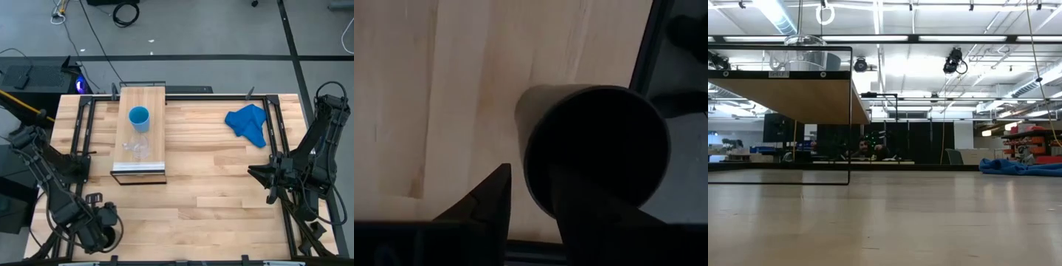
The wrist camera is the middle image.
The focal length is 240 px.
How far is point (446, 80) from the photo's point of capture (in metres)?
0.229

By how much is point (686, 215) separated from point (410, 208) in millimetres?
1513

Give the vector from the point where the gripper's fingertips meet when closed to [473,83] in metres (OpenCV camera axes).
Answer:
(-0.058, -0.070, 0.125)

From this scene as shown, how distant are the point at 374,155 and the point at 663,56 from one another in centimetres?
119.3

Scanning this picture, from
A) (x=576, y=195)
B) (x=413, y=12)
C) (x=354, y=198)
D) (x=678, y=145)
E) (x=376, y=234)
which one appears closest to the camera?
(x=376, y=234)

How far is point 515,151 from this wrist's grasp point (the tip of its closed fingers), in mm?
152

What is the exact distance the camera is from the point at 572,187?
81 mm

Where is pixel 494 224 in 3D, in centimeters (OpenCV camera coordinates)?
(-1.0, 2.5, 6.3)

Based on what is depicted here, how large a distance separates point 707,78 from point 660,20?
113.7cm

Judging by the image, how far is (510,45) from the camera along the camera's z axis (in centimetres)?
23.3

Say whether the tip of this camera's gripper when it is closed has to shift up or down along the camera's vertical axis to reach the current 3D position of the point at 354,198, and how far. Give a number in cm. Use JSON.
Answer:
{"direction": "down", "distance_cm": 5.0}

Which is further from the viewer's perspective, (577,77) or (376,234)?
(577,77)

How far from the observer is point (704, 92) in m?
1.165

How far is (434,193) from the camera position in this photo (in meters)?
0.255

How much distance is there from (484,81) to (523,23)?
2.64 inches

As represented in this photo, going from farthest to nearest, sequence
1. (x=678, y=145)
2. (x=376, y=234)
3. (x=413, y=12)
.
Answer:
(x=678, y=145)
(x=413, y=12)
(x=376, y=234)

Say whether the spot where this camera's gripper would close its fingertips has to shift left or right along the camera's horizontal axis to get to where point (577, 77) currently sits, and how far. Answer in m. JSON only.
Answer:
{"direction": "right", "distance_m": 0.048}

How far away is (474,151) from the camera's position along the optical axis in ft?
0.827

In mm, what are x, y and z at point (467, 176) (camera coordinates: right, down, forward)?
(-71, 48, 257)

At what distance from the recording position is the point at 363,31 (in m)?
0.203

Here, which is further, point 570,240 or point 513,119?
point 513,119

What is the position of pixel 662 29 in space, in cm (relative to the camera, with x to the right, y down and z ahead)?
(13.4, -10.6, 25.6)

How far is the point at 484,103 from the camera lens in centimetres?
24.2

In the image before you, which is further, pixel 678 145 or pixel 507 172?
pixel 678 145

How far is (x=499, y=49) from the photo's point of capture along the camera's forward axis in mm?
232

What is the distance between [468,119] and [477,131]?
15 mm

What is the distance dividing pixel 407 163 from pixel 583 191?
0.722 ft
